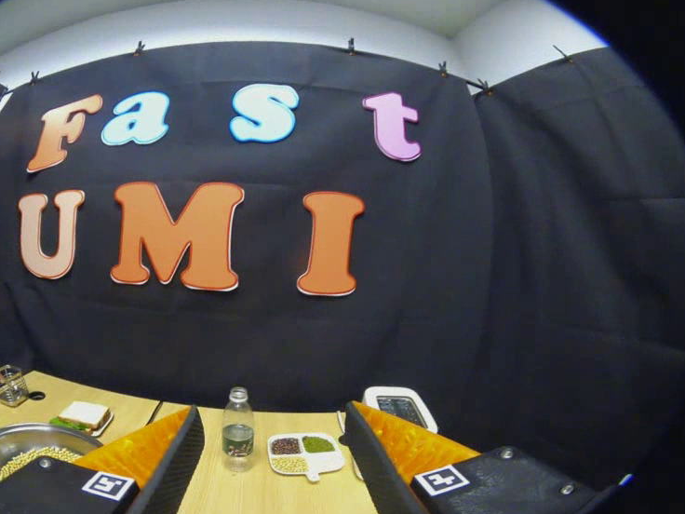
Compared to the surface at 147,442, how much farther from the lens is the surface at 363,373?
75.7 centimetres

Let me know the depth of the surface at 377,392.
56.9 centimetres

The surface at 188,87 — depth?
69.3 centimetres

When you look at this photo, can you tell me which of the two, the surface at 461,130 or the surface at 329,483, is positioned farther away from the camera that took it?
the surface at 461,130

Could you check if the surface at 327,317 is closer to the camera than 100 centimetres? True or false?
true

